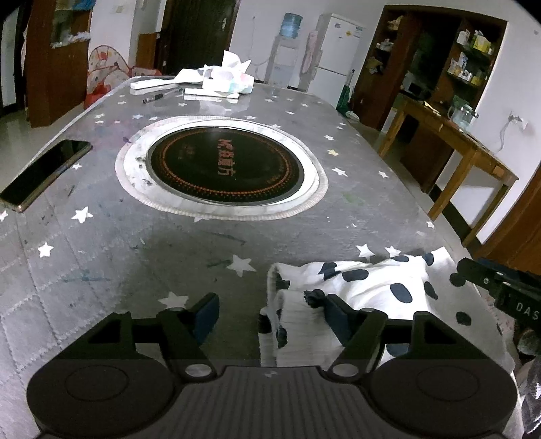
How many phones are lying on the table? There is one phone on the table.
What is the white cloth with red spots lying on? Its spots are black; it's on a grey starry surface.
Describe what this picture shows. A black gripper reaches over a grey table with a star pattern and a round dark panel set into it, next to a crumpled spotted cloth, with tissues, a phone and wooden furniture further back.
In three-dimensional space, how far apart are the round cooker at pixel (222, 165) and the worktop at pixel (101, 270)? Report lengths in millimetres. 220 mm.
